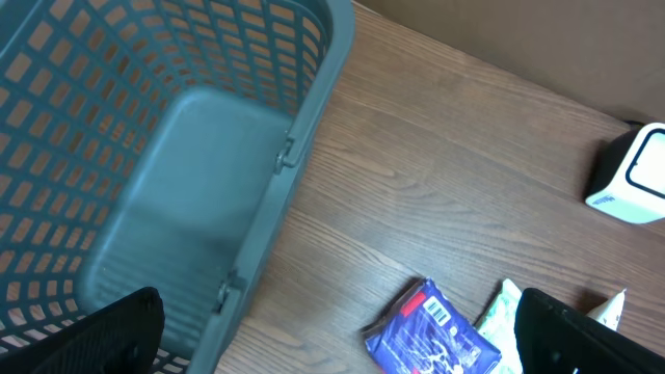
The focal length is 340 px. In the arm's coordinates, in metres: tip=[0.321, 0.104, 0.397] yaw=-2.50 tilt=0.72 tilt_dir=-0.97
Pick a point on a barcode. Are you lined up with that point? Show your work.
Barcode: pixel (432, 305)
Where the gripper would land if lowered straight down: (321, 284)
Error right in the picture ≈ 0.140 m
Error up in the picture ≈ -0.023 m
Picture right, in the arm's axes = (cos(yaw), sin(yaw)) = (cos(-2.50), sin(-2.50)) = (-0.801, -0.598)
Picture up, in the arm's axes = (-sin(yaw), cos(yaw)) = (0.598, -0.801)
Move = error right × picture right + error up × picture up = 0.140 × (-0.801, -0.598) + (-0.023) × (0.598, -0.801) = (-0.126, -0.065) m
New position = tip + move = (0.321, 0.104) + (-0.126, -0.065) = (0.195, 0.039) m
Distance to move = √((-0.126)² + (-0.065)²) = 0.142 m
Lined up (within 0.02 m)? 0.142 ≥ 0.02, so no
